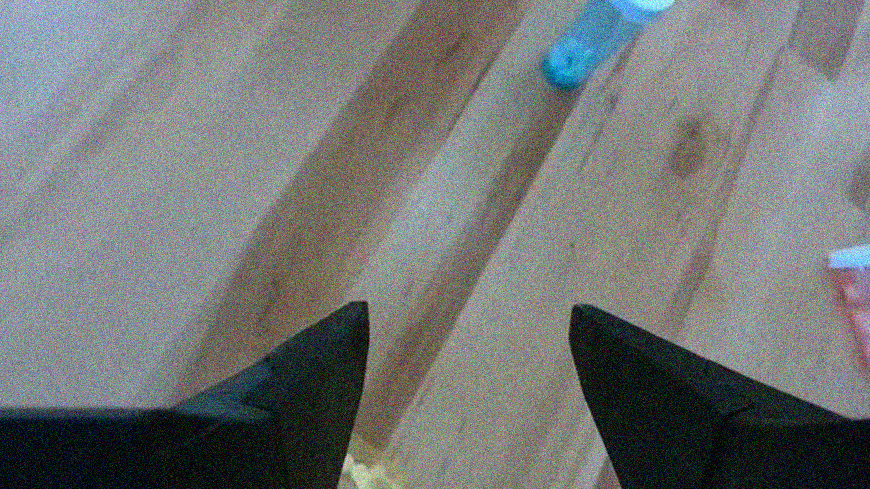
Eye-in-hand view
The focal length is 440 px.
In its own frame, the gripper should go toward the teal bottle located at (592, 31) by 5.1 centimetres right and 7.7 centimetres up.
